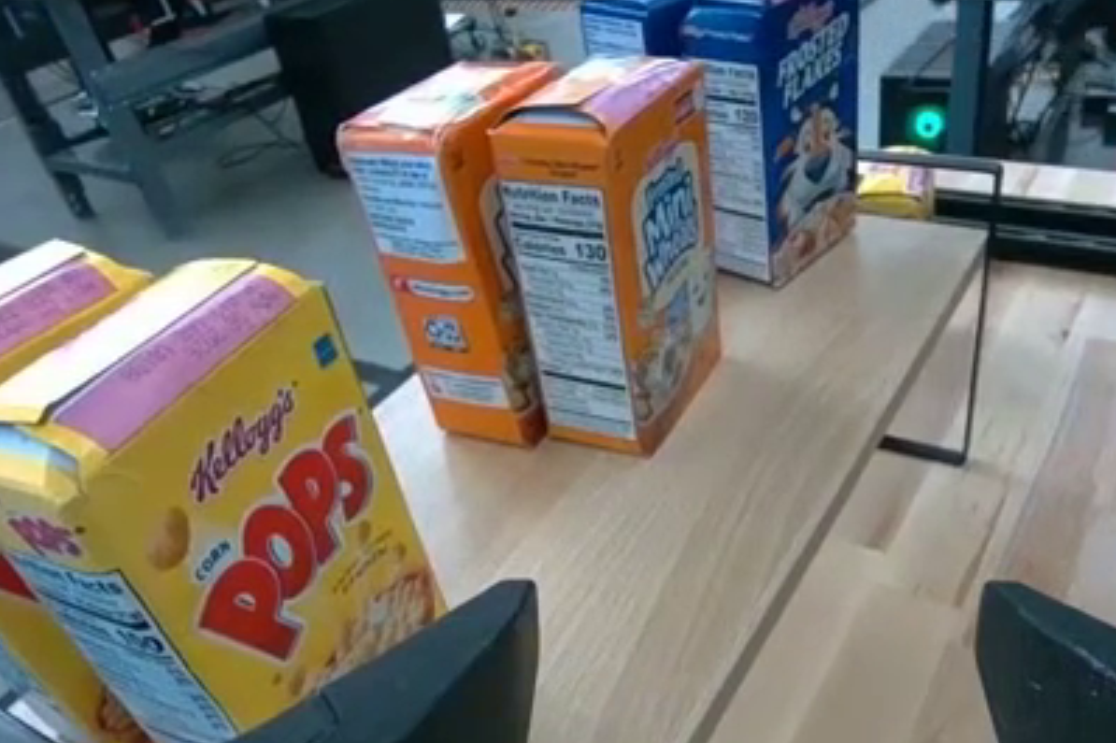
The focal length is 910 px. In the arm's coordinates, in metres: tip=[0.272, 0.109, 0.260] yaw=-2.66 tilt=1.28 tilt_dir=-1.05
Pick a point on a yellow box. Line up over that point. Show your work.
Yellow box: pixel (166, 469)
Going straight down, the gripper lands: below the image
Error right in the image: about -0.112 m
Error up in the image: about 0.062 m
Image right, in the arm's axes = (cos(yaw), sin(yaw)) = (cos(-2.66), sin(-2.66)) = (-0.886, -0.463)
Image up, in the arm's axes = (-sin(yaw), cos(yaw)) = (0.463, -0.886)
Move = error right * image right + error up * image up = -0.112 * (-0.886, -0.463) + 0.062 * (0.463, -0.886) = (0.128, -0.003) m
Target = tip + move = (0.272, 0.109) + (0.128, -0.003) = (0.400, 0.106) m
Length of the move = sqrt(0.128^2 + (-0.003)^2) = 0.128 m
Lined up before moving (within 0.02 m)? 0.128 >= 0.02, so no
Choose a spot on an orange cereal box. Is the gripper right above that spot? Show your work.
Orange cereal box: pixel (604, 138)
Going straight down, the gripper lands: below the image
Error right in the image: about -0.033 m
Error up in the image: about 0.185 m
Image right, in the arm's axes = (cos(yaw), sin(yaw)) = (cos(-2.66), sin(-2.66)) = (-0.886, -0.463)
Image up, in the arm's axes = (-sin(yaw), cos(yaw)) = (0.463, -0.886)
Move = error right * image right + error up * image up = -0.033 * (-0.886, -0.463) + 0.185 * (0.463, -0.886) = (0.115, -0.149) m
Target = tip + move = (0.272, 0.109) + (0.115, -0.149) = (0.387, -0.040) m
Length of the move = sqrt(0.115^2 + (-0.149)^2) = 0.188 m
Lined up (within 0.02 m)? 0.188 >= 0.02, so no
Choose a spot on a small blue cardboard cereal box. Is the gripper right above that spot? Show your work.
Small blue cardboard cereal box: pixel (772, 23)
Going straight down, the gripper lands: below the image
Error right in the image: about 0.023 m
Error up in the image: about 0.294 m
Image right, in the arm's axes = (cos(yaw), sin(yaw)) = (cos(-2.66), sin(-2.66)) = (-0.886, -0.463)
Image up, in the arm's axes = (-sin(yaw), cos(yaw)) = (0.463, -0.886)
Move = error right * image right + error up * image up = 0.023 * (-0.886, -0.463) + 0.294 * (0.463, -0.886) = (0.116, -0.271) m
Target = tip + move = (0.272, 0.109) + (0.116, -0.271) = (0.388, -0.162) m
Length of the move = sqrt(0.116^2 + (-0.271)^2) = 0.295 m
Lined up (within 0.02 m)? 0.295 >= 0.02, so no
